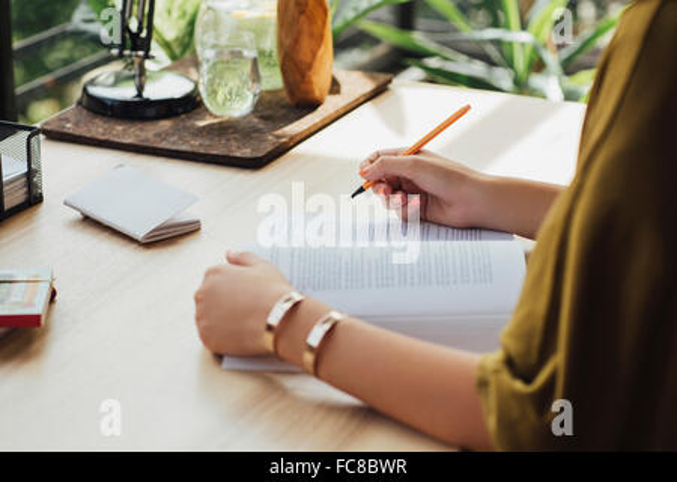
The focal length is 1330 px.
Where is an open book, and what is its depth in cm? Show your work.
Position in the image: (414, 288)
Opposite edges: (224, 357), (522, 279)
Span in pixels = sqrt((522 - 224)**2 + (357 - 279)**2) = 308 px
Physical span ~ 27.1 cm
Depth = focal length * physical span / span in pixels = 1330 * 27.1 / 308 = 117.0 cm
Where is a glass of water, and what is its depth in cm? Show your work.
Position in the image: (229, 71)
Opposite edges: (224, 29), (233, 116)
Span in pixels = sqrt((233 - 224)**2 + (116 - 29)**2) = 87 px
Physical span ~ 10.6 cm
Depth = focal length * physical span / span in pixels = 1330 * 10.6 / 87 = 162.0 cm
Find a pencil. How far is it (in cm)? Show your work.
Position in the image: (420, 143)
Opposite edges: (351, 196), (468, 106)
Span in pixels = sqrt((468 - 351)**2 + (196 - 106)**2) = 148 px
Physical span ~ 15.6 cm
Depth = focal length * physical span / span in pixels = 1330 * 15.6 / 148 = 140.2 cm
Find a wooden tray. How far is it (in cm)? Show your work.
Position in the image: (214, 130)
Opposite edges: (48, 136), (385, 88)
Span in pixels = sqrt((385 - 48)**2 + (136 - 88)**2) = 340 px
Physical span ~ 41.1 cm
Depth = focal length * physical span / span in pixels = 1330 * 41.1 / 340 = 160.8 cm
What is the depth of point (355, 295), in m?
1.163
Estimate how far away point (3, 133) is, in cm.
140.3
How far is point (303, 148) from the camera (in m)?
1.591
